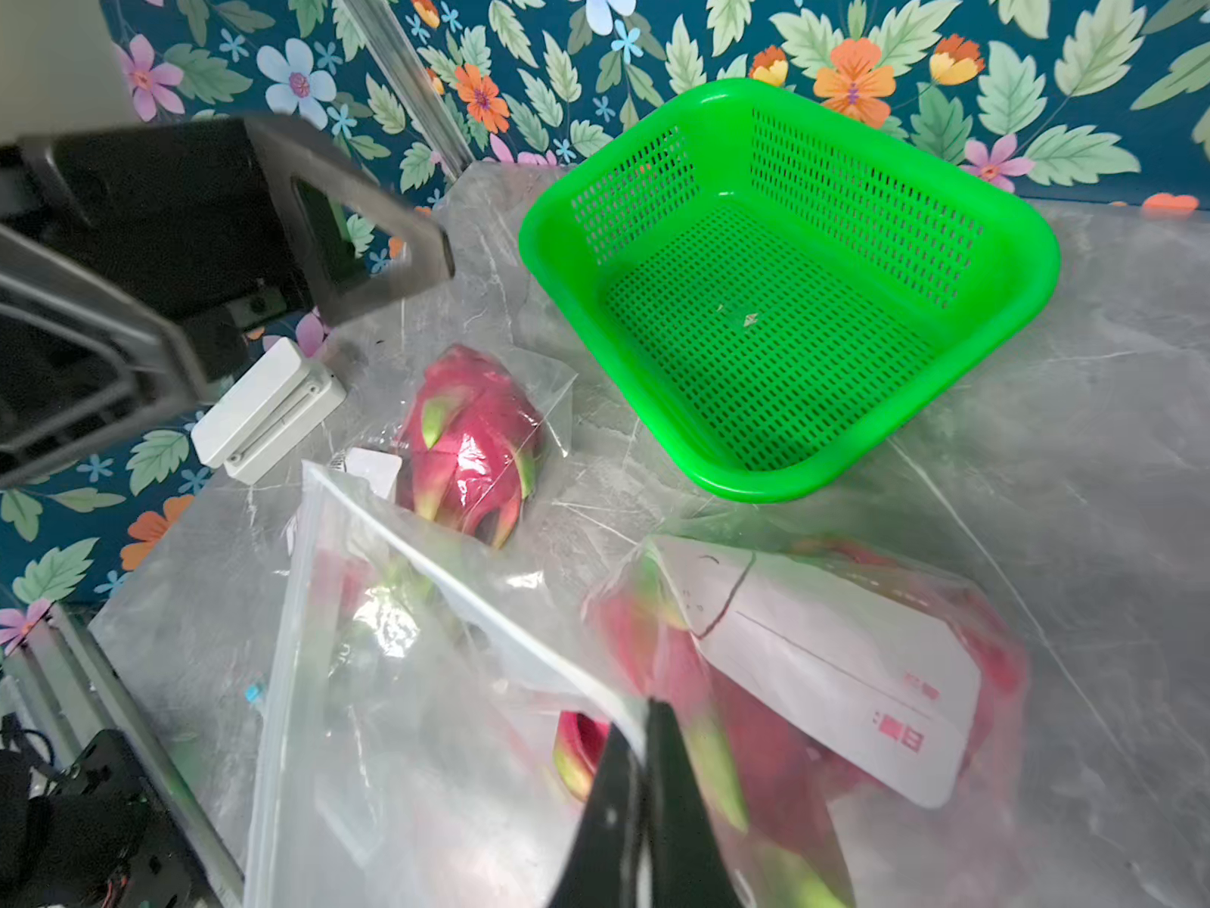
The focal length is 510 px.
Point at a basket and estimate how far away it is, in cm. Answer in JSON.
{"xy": [785, 272], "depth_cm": 47.0}
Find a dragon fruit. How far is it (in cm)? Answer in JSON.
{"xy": [473, 440], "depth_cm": 36.2}
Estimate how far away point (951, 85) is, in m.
0.417
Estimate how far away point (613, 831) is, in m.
0.065
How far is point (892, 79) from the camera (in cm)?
43.6
